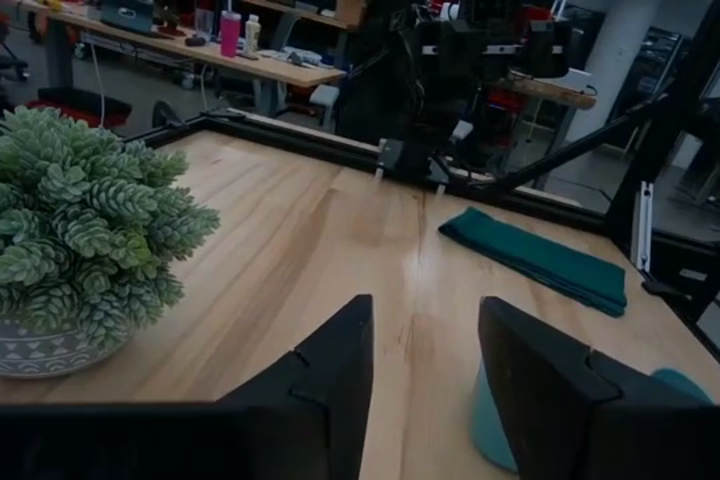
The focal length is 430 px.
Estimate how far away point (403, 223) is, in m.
0.582
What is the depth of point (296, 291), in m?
0.383
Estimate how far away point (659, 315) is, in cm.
53.3
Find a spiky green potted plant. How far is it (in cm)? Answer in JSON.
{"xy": [80, 220], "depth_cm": 20.2}
